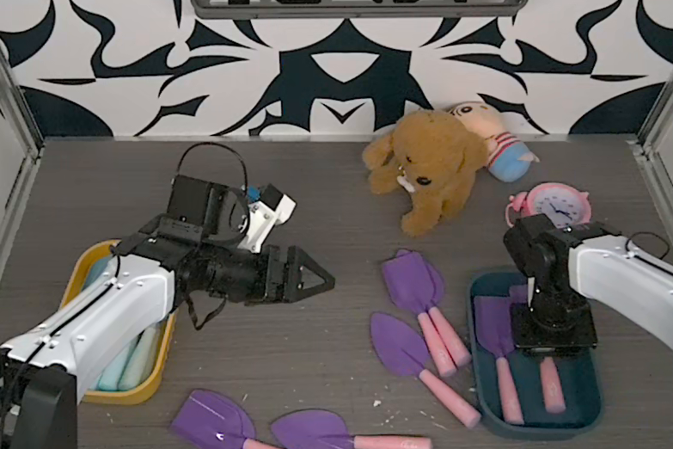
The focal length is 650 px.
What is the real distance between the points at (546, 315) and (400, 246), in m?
0.323
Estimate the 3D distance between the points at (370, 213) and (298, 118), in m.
0.248
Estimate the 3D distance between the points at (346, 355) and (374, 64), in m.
0.511
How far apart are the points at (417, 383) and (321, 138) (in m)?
0.544
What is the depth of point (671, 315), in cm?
55.1
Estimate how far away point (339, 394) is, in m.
0.924
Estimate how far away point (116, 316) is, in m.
0.553
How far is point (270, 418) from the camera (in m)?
0.883
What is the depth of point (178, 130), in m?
1.256
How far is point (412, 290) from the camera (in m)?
1.021
